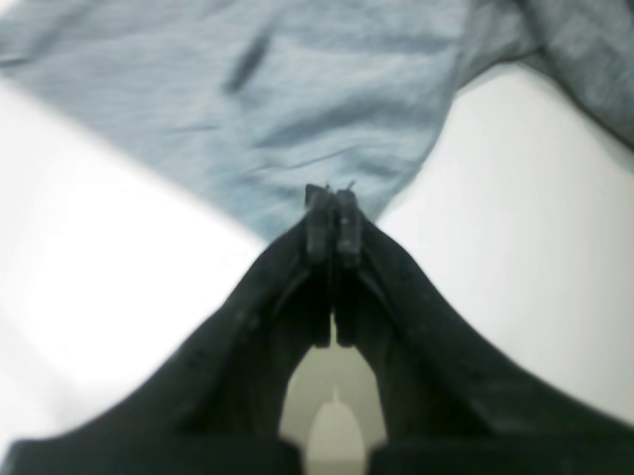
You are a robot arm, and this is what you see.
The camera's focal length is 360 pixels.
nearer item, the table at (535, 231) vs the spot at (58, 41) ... the spot at (58, 41)
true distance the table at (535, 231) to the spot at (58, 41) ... 26 cm
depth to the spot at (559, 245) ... 21 cm
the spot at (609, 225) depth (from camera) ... 23 cm
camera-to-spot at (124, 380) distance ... 14 cm
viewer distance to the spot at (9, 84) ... 15 cm
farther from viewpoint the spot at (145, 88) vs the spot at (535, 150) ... the spot at (535, 150)
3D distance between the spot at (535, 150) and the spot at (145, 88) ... 23 cm
